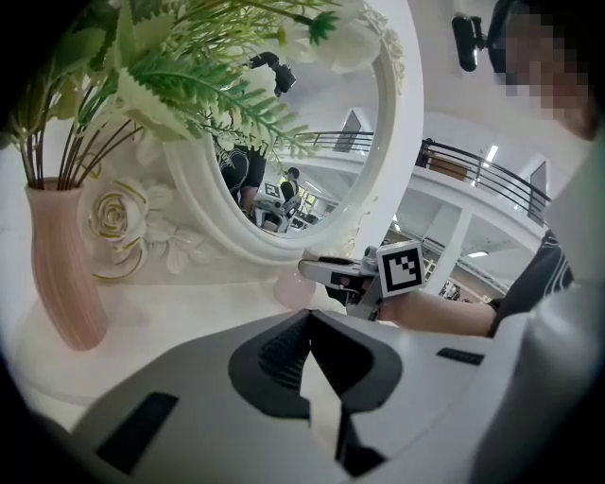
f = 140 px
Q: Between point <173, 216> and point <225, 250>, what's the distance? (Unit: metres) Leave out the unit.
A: 0.085
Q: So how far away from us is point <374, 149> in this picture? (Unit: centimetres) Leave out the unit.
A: 37.9
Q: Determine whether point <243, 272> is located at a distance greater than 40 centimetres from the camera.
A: no
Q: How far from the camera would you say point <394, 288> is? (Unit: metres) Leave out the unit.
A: 0.173
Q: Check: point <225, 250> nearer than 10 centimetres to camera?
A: no
